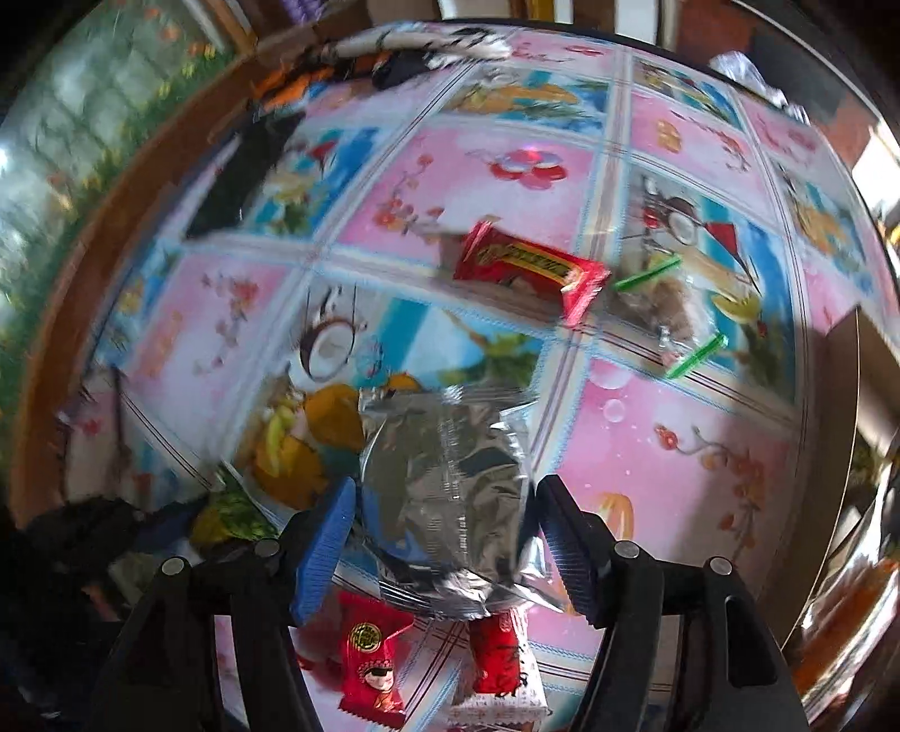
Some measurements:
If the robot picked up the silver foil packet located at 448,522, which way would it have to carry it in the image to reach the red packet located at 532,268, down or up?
up
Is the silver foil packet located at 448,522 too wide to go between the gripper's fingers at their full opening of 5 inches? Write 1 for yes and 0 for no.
0
